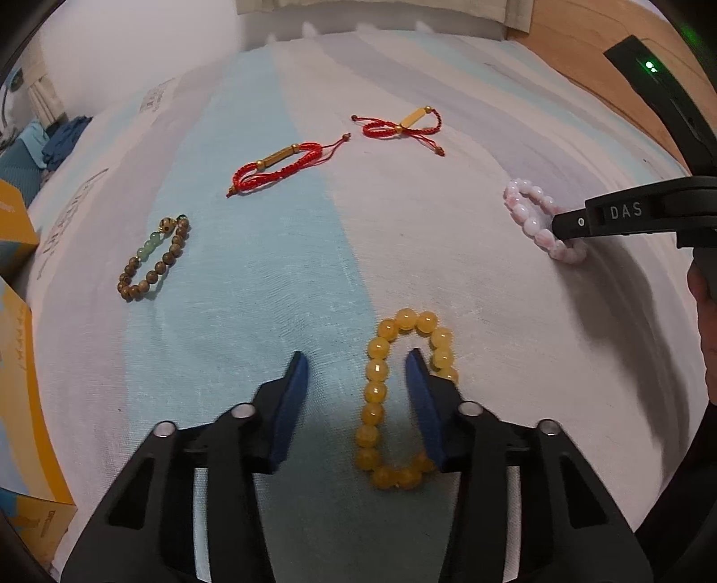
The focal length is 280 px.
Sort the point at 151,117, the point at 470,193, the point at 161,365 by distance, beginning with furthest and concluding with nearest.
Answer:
the point at 151,117 → the point at 470,193 → the point at 161,365

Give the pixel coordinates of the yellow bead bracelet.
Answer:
[381, 395]

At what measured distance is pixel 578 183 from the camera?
0.638 ft

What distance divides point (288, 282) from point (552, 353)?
143mm

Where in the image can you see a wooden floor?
(596, 40)

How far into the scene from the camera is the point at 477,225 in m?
0.156

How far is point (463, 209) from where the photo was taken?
164 millimetres

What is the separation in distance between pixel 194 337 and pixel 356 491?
105 mm

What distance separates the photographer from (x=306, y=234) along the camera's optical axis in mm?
154

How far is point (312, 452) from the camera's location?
9.8 centimetres

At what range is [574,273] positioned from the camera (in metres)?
0.138

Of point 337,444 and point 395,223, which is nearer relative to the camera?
point 337,444

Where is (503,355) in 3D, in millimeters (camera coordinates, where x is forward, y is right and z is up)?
(116, 70, -29)

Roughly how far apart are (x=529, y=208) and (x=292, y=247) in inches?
6.58

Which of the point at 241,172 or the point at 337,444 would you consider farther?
the point at 241,172

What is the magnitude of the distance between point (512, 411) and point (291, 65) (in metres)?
0.750

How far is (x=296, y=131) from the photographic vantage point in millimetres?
242

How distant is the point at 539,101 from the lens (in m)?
0.373

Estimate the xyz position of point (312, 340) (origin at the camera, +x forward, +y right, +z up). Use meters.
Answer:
(0.122, -0.020, -0.020)
